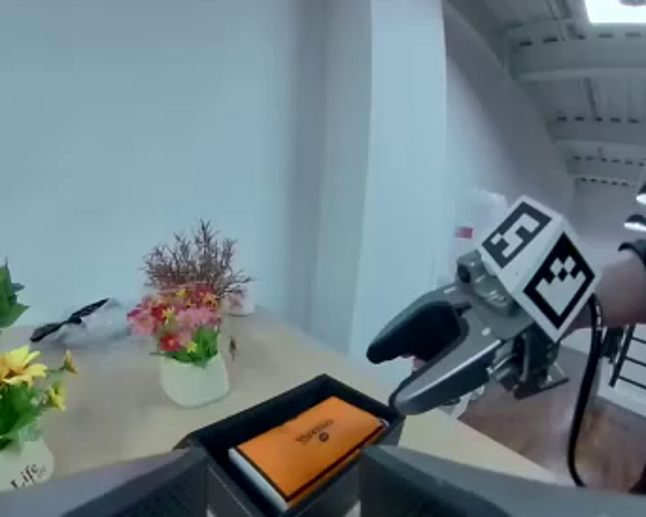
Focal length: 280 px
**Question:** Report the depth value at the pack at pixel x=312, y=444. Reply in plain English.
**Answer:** Close to 244 millimeters.

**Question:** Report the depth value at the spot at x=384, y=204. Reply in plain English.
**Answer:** Close to 1129 millimeters.

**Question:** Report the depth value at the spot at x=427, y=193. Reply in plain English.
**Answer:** Close to 1264 millimeters.

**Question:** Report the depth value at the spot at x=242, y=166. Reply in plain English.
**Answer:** Close to 1036 millimeters.

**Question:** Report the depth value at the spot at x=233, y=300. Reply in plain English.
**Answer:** Close to 859 millimeters.

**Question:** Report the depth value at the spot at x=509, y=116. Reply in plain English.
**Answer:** Close to 2447 millimeters.

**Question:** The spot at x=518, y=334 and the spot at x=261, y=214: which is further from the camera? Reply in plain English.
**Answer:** The spot at x=261, y=214, I'd say.

